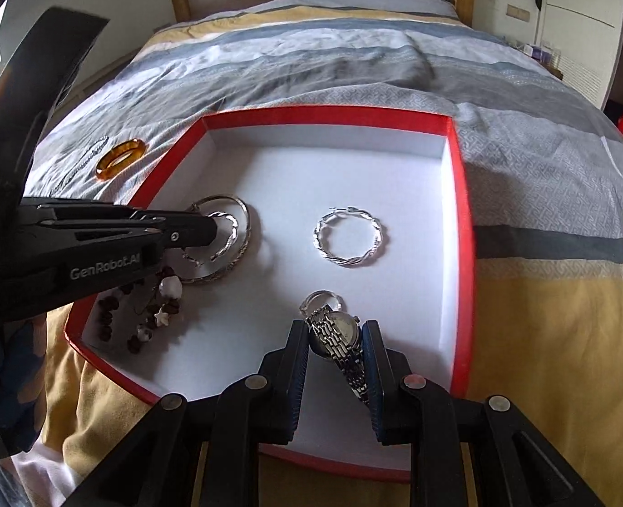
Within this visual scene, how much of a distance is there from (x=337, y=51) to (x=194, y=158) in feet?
1.208

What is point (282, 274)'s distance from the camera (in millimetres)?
153

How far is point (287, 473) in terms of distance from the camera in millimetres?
93

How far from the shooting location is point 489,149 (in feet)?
0.612

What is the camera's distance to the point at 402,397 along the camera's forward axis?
0.070m

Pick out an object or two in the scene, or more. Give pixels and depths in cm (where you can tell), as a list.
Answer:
- silver watch [338,338]: 11.2 cm
- twisted silver hoop [231,239]
- small ring [320,299]
- dark bead bracelet [151,316]
- red box [462,219]: 11.7 cm
- amber bangle [120,158]

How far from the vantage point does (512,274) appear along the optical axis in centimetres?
12.6

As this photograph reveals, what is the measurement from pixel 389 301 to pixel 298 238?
2.54 inches

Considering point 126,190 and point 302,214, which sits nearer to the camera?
point 302,214

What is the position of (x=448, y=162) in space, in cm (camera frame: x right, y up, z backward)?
(9.0, 6.1, -16.3)

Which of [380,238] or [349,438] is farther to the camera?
[380,238]

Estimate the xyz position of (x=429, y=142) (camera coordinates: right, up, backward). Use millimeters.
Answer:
(84, 81, -178)

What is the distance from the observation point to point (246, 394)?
7.3 cm

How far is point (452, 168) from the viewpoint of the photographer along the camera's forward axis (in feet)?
0.467

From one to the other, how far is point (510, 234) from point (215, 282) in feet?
0.594

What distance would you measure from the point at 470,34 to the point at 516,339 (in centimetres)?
99.0

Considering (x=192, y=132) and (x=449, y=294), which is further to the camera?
(x=192, y=132)

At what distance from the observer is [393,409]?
6.7 centimetres
